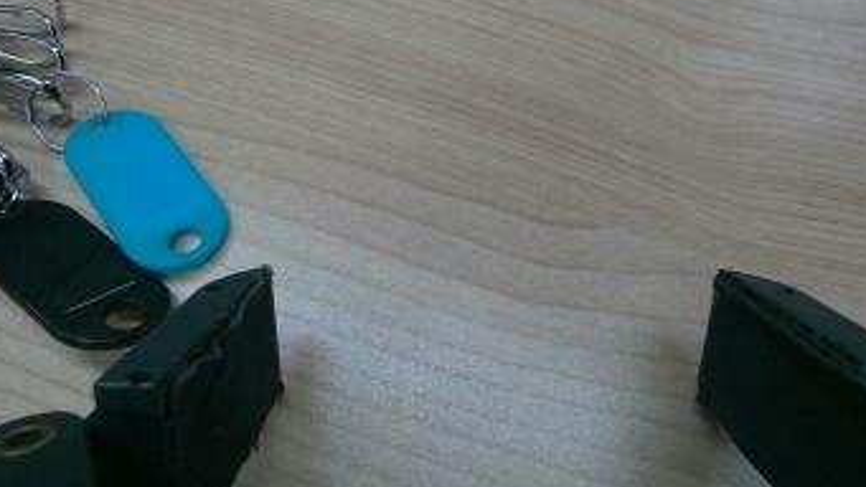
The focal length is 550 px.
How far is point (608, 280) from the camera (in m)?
0.115
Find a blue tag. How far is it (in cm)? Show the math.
Pixel: (143, 191)
Edge pixels: (104, 222), (186, 158)
Apparent span = √((186 - 104)² + (222 - 158)²) = 104 px
Actual span ≈ 2.2 cm
Distance = focal length × actual span / apparent span = 550 × 2.2 / 104 = 11.6 cm
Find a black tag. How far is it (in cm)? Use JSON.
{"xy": [57, 270], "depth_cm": 11.0}
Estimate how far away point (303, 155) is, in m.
0.128
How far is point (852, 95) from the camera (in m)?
0.139
